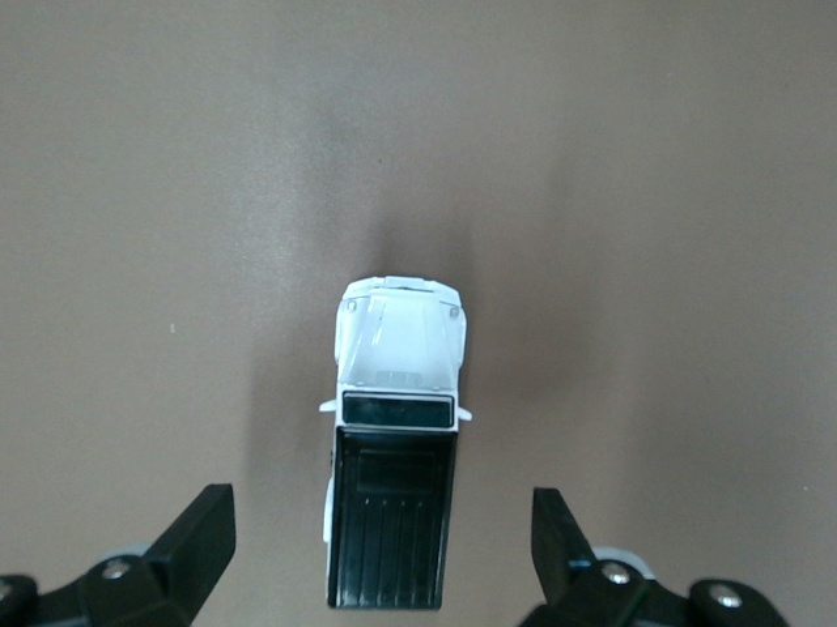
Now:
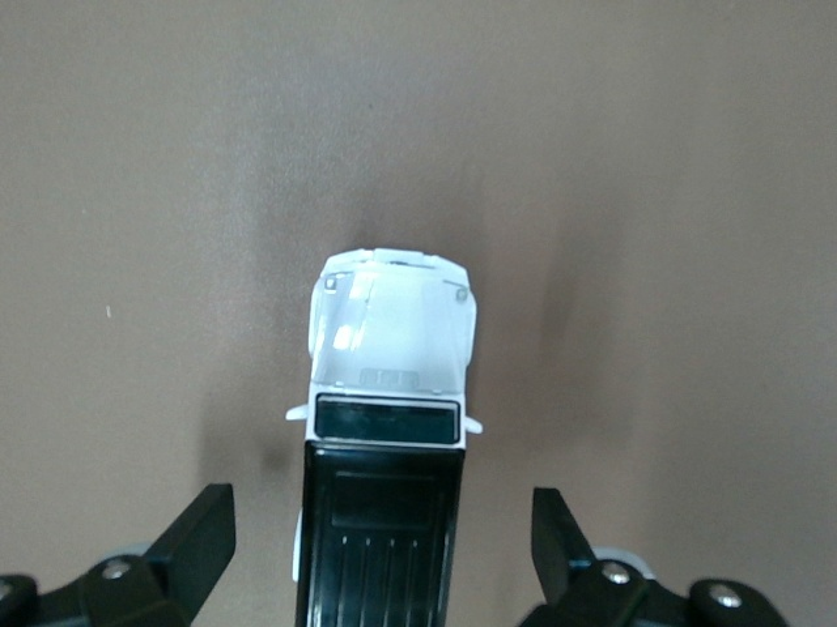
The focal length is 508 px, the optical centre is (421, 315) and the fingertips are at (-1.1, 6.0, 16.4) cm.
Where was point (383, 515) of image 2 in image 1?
[395, 482]
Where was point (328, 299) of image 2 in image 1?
[350, 318]
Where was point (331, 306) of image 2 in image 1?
[352, 323]
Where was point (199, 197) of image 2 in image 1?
[244, 236]
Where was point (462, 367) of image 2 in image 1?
[455, 369]
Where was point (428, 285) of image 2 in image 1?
[427, 305]
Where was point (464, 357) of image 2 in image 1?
[457, 361]
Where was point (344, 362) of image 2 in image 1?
[363, 366]
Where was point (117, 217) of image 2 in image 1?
[178, 253]
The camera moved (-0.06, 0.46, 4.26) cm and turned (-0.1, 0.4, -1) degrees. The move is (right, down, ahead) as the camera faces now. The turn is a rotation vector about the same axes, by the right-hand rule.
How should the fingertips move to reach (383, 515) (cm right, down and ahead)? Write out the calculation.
Same point in image 1: (395, 482)
Lens distortion: small
Without the rotation = (395, 482) rotated by (0.1, -0.4, 1) degrees = (389, 481)
Shift in y = 481 - 515 = -34 px
Pixels from centre = 481 - 315 = 166 px
Depth = (focal length * move down - pixels from centre * move ahead) / shift = (508 * 0.46 - 166 * 4.26) / (-34) = (233.68 - 707.16) / (-34) = -473.48 / (-34) = 13.9 cm
Right of the camera = (x - centre x) * depth / focal length = (383 - 421) * 13.9 / 508 = -1.0 cm
Down from the camera = (y - centre y) * depth / focal length = (515 - 315) * 13.9 / 508 = 5.5 cm
Offset = (right, down, depth) - fingertips = (-1.0, 5.5, 13.9) - (-1.1, 6.0, 16.4) = (0.1, -0.5, -2.5) cm
Between the fingers? yes
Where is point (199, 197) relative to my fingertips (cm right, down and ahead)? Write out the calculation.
Same point in image 1: (244, 236)
Lens distortion: small
Without the rotation = (244, 236) rotated by (0.1, -0.4, 1) degrees = (241, 232)
Shift in x = 241 - 199 = 42 px
Pixels from centre = 241 - 421 = -180 px
Depth = (focal length * move right - pixels from centre * move ahead) / shift = (508 * (-0.06) - (-180) * 4.26) / 42 = (-30.48 - (-766.8)) / 42 = 736.32 / 42 = 17.5 cm
Right of the camera = (x - centre x) * depth / focal length = (199 - 421) * 17.5 / 508 = -7.6 cm
Down from the camera = (y - centre y) * depth / focal length = (197 - 315) * 17.5 / 508 = -4.1 cm
Offset = (right, down, depth) - fingertips = (-7.6, -4.1, 17.5) - (-1.1, 6.0, 16.4) = (-6.5, -10.1, 1.1) cm
Between the fingers? no
